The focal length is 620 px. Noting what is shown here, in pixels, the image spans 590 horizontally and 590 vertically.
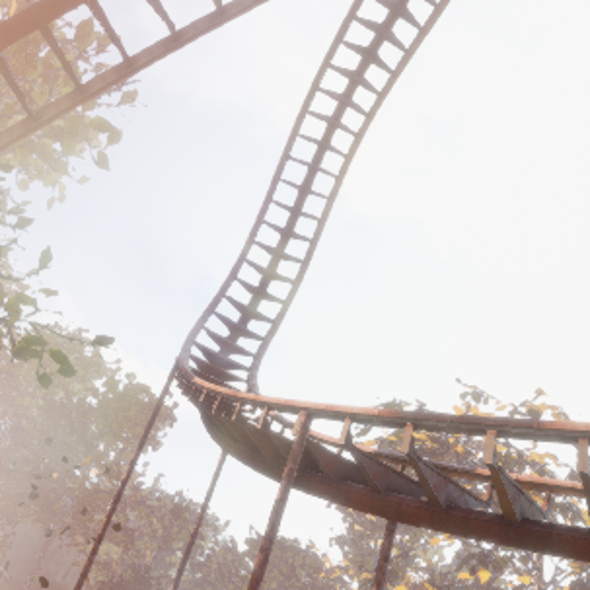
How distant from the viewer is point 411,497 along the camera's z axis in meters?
8.37

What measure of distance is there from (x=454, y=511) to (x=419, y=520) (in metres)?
0.49

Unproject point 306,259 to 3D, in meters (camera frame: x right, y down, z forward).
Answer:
(0.29, -1.21, 21.69)

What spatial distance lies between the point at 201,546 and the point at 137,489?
16531 millimetres

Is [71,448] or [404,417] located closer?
[404,417]

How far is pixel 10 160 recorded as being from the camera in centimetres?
1703

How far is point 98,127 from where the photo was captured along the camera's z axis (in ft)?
51.3

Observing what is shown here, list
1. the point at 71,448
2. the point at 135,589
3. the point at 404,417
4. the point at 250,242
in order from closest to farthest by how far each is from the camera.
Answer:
the point at 404,417 < the point at 250,242 < the point at 135,589 < the point at 71,448

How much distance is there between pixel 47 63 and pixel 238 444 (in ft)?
37.9

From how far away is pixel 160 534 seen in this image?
72003 mm

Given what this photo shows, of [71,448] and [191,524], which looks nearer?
[71,448]

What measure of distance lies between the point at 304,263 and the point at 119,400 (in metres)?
54.0

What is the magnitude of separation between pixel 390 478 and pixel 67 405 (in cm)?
6001

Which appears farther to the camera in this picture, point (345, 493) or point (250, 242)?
point (250, 242)

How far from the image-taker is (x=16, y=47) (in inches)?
579

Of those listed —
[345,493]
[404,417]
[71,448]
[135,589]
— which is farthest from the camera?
[71,448]

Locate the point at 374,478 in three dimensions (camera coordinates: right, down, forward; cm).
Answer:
(102, 245, 849)

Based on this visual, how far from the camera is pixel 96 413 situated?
63.2 meters

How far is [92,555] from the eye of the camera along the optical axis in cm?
1415

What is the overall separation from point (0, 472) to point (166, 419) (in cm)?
1727

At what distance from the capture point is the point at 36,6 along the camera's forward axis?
9542mm

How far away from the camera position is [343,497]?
9023 mm

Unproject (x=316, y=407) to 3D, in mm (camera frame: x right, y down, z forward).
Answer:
(252, 1586, 8810)
